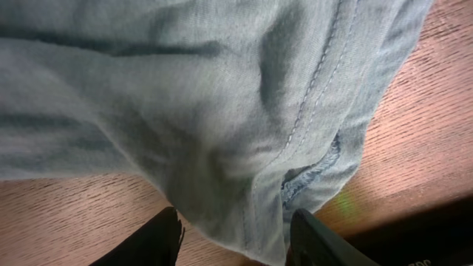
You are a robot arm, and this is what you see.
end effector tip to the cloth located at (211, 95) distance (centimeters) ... 4.9
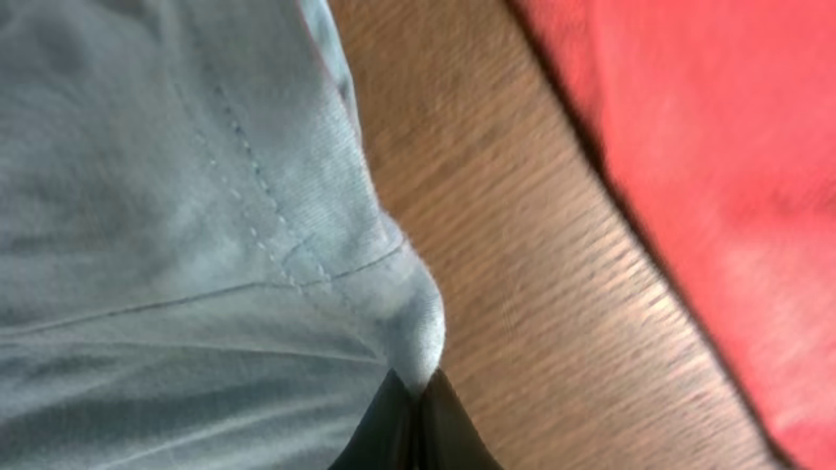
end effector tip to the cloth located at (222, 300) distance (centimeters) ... 4.6
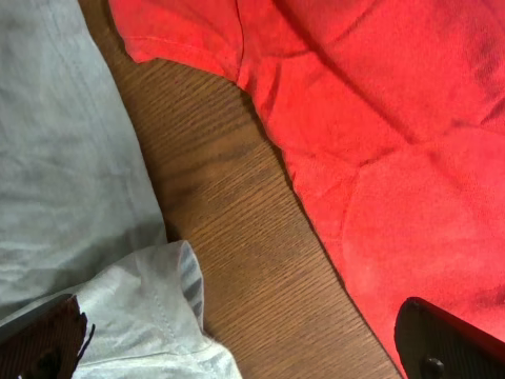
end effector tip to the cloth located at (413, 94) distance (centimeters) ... 14.4
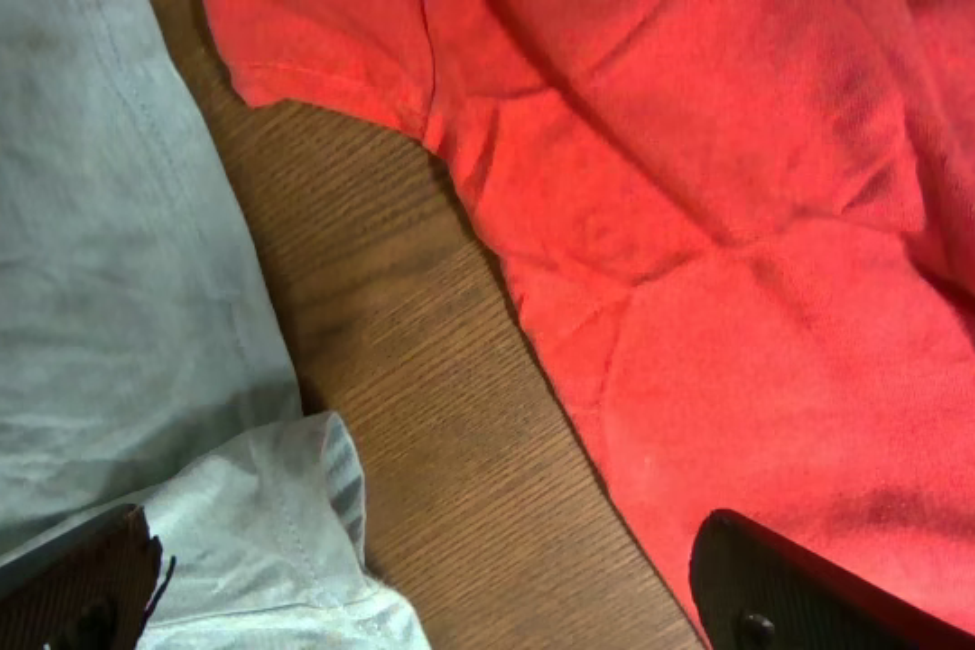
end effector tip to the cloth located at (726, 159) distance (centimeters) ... 14.5
